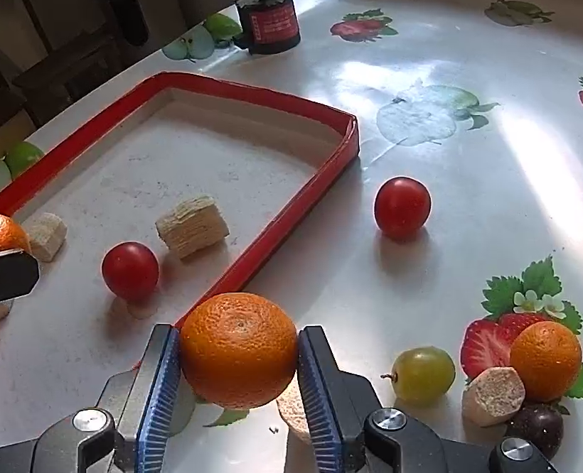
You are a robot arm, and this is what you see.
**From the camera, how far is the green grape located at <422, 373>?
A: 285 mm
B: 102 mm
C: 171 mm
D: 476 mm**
C

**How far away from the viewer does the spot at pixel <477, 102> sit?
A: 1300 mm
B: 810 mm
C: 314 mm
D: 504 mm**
C

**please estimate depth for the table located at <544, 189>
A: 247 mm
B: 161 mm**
A

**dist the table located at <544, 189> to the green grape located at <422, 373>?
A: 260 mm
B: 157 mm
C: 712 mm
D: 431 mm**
B

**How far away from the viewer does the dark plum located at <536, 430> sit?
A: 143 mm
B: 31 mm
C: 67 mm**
A

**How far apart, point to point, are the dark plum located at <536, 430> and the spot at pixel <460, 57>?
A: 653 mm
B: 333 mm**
B

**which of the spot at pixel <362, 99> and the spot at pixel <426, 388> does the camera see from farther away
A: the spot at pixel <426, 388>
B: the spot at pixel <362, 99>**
B

